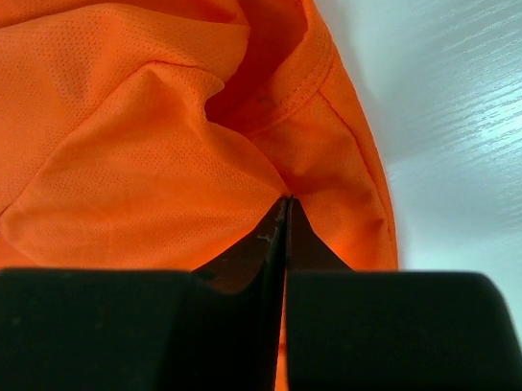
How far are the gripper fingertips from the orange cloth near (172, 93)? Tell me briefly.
61 mm from the fingertips.

